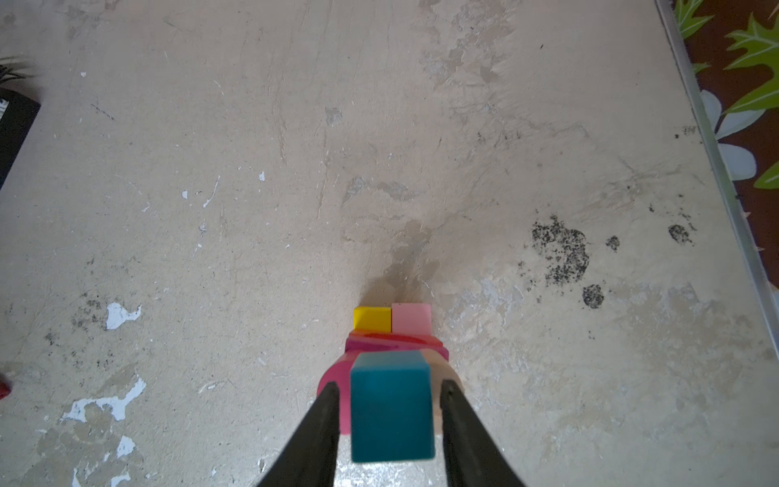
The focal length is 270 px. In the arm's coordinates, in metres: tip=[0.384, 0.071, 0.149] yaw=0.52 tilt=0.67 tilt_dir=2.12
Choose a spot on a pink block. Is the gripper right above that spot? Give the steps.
Pink block: pixel (412, 317)
Spot straight below the gripper: (390, 341)
Error right in the picture ≈ 0.017 m
Error up in the picture ≈ 0.019 m
Picture right, in the arm's axes = (cos(yaw), sin(yaw)) = (cos(0.52), sin(0.52)) = (0.868, 0.497)
Picture up, in the arm's axes = (-sin(yaw), cos(yaw)) = (-0.497, 0.868)
Move = error right × picture right + error up × picture up = 0.017 × (0.868, 0.497) + 0.019 × (-0.497, 0.868) = (0.005, 0.025) m
Target = tip + move = (0.384, 0.071) + (0.005, 0.025) = (0.389, 0.096) m
Length of the move = √(0.005² + 0.025²) = 0.025 m
Lined up (within 0.02 m)? 0.025 ≥ 0.02, so no
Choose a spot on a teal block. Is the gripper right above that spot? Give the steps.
Teal block: pixel (401, 371)
Spot straight below the gripper: (390, 341)
Error right in the picture ≈ 0.005 m
Error up in the picture ≈ 0.010 m (measured parallel to the ground, though from here the point appears below the landing spot)
Picture right, in the arm's axes = (cos(yaw), sin(yaw)) = (cos(0.52), sin(0.52)) = (0.868, 0.497)
Picture up, in the arm's axes = (-sin(yaw), cos(yaw)) = (-0.497, 0.868)
Move = error right × picture right + error up × picture up = 0.005 × (0.868, 0.497) + 0.010 × (-0.497, 0.868) = (-0.001, 0.011) m
Target = tip + move = (0.384, 0.071) + (-0.001, 0.011) = (0.383, 0.082) m
Length of the move = √((-0.001)² + 0.011²) = 0.011 m
Lined up (within 0.02 m)? 0.011 < 0.02, so yes
